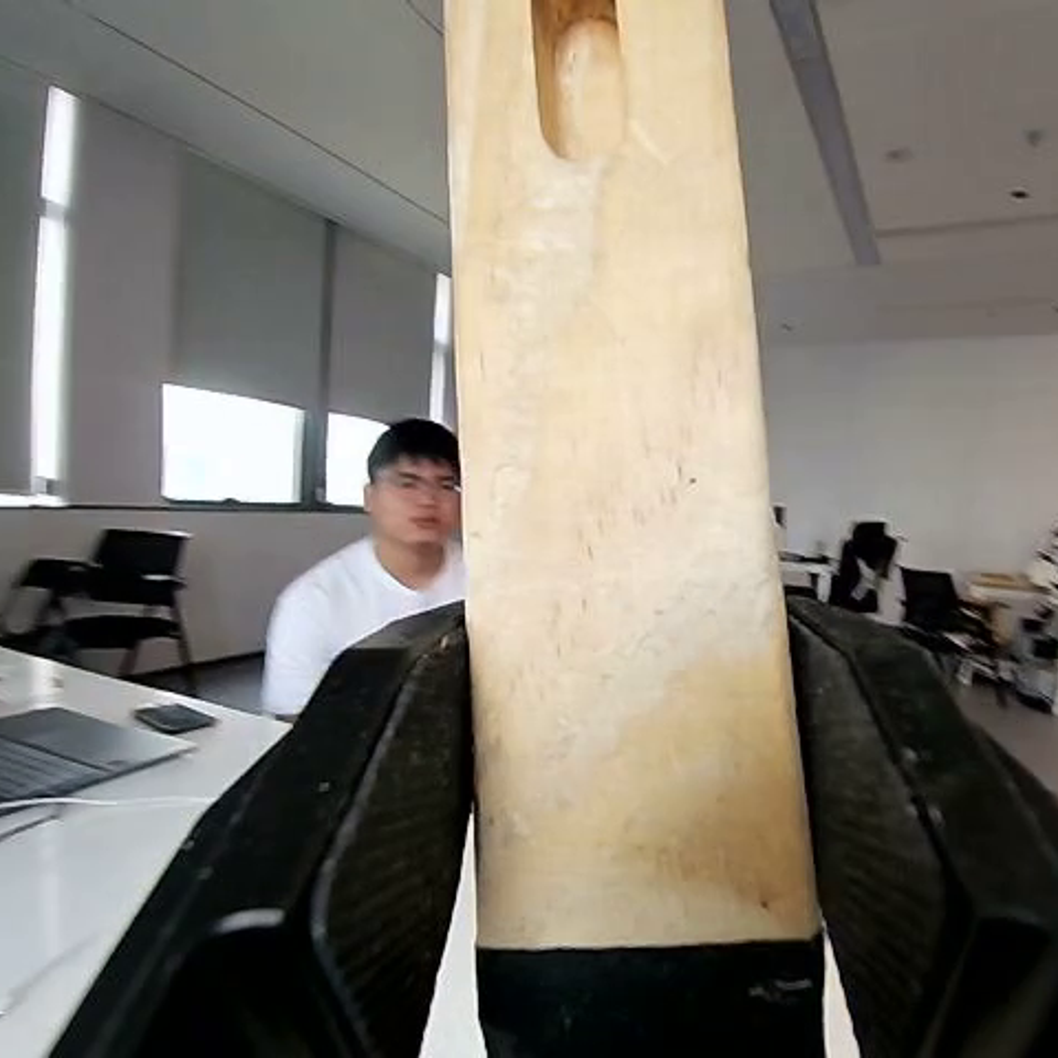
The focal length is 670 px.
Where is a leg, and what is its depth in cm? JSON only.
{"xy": [611, 329], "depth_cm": 8.1}
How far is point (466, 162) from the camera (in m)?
0.085
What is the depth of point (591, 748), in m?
0.076
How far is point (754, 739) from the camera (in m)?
0.075
